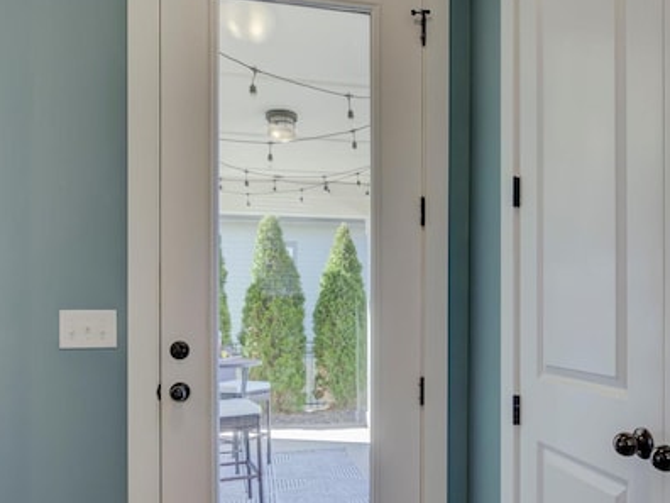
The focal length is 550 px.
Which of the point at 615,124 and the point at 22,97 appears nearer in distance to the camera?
the point at 615,124

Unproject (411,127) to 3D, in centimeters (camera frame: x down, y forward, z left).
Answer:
(-44, 201, -28)

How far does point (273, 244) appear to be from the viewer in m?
1.95

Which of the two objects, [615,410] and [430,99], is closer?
[615,410]

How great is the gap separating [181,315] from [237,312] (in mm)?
181

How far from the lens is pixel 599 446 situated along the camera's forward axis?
118 cm

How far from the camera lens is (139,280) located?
182cm

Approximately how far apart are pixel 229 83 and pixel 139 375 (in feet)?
3.32

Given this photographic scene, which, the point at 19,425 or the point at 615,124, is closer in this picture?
the point at 615,124

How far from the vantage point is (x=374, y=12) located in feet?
6.65

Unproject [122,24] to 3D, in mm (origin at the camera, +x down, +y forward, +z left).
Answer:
(-718, 1917, 671)

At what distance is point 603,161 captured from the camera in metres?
1.22

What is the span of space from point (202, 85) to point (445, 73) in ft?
2.78

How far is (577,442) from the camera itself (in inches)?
49.8

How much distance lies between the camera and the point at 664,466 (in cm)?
93

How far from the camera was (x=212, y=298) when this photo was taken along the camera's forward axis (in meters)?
1.87

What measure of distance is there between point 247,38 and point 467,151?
860 millimetres

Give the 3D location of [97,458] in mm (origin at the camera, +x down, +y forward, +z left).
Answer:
(665, 1785, 755)

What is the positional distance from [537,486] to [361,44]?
1.58m

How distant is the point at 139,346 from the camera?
1804 millimetres

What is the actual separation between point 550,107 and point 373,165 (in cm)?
69
